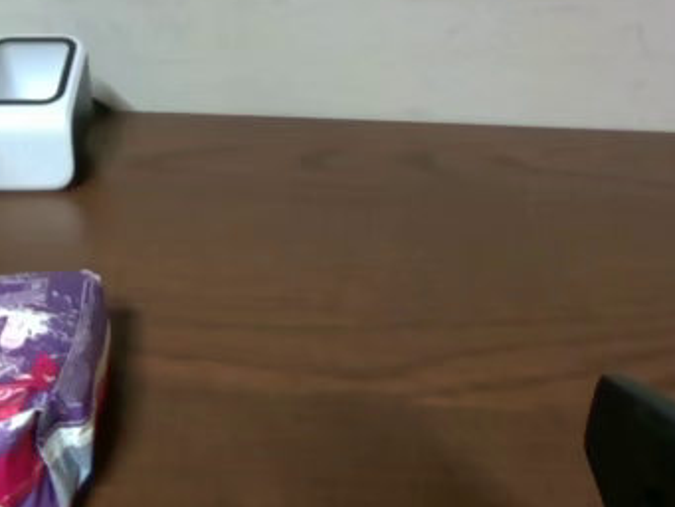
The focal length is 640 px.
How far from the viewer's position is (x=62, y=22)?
53.5 cm

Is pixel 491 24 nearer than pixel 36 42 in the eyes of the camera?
No

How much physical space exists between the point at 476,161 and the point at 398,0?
15.0cm

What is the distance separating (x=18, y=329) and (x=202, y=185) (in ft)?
0.818

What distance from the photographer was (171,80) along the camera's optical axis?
1.873 ft

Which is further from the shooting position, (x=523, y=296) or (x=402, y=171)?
(x=402, y=171)

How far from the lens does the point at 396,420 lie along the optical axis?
31.2 centimetres

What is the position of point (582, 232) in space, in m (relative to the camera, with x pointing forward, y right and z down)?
(0.462, 0.164, -0.015)

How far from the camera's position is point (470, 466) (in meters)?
0.295

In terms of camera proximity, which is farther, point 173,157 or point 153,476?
point 173,157

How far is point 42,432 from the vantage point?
0.742ft

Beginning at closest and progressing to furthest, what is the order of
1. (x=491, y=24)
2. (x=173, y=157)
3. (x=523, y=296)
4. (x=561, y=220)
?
(x=523, y=296) < (x=561, y=220) < (x=173, y=157) < (x=491, y=24)

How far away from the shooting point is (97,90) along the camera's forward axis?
1.879 feet

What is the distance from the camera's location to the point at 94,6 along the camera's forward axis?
1.739 ft

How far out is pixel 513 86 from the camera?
58.7 cm

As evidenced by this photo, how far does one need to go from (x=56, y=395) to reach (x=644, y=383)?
11.02 inches

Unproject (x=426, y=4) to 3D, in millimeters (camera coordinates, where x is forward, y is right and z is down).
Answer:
(543, 74, -210)

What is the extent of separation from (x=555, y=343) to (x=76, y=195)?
33.4cm

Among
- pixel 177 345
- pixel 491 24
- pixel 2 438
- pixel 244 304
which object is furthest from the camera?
pixel 491 24

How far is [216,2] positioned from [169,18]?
0.045 meters

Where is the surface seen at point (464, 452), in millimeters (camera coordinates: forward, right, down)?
(301, 55, 88)

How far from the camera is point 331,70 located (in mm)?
571

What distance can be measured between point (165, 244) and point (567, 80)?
0.385m
